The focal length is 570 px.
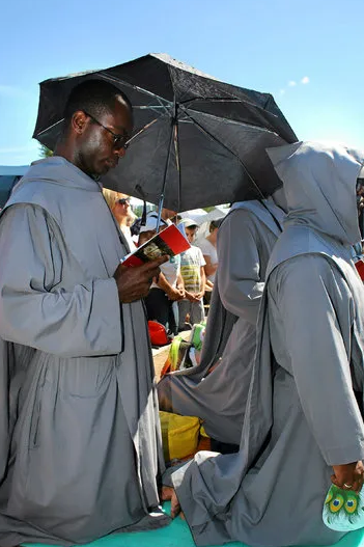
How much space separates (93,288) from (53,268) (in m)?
0.24

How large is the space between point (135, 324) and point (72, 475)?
83cm

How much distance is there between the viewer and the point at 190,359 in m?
4.83

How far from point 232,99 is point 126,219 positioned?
346 cm

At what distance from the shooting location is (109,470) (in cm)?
289

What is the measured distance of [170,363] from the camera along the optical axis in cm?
502

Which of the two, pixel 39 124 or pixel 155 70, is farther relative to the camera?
pixel 39 124

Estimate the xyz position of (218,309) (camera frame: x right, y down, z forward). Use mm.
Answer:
(270, 270, 4219)

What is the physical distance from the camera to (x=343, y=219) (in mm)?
2594

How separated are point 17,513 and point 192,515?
90cm

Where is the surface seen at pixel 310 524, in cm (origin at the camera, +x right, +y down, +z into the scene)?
(63, 122, 272)

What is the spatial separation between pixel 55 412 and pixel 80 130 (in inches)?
55.7

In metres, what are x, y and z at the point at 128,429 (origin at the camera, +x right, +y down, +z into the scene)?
(-0.28, 0.81, 2.93)

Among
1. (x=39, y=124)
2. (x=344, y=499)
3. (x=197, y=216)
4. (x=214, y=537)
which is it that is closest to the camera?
(x=344, y=499)

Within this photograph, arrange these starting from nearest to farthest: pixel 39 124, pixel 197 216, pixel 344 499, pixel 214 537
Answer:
pixel 344 499 → pixel 214 537 → pixel 39 124 → pixel 197 216

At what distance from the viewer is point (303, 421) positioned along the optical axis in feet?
8.82

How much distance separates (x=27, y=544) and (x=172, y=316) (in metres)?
5.54

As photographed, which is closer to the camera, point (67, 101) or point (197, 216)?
point (67, 101)

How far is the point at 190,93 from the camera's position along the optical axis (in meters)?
3.27

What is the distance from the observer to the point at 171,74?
296 cm

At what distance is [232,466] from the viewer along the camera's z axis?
2.89 metres

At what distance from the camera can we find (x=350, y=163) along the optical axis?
8.25ft
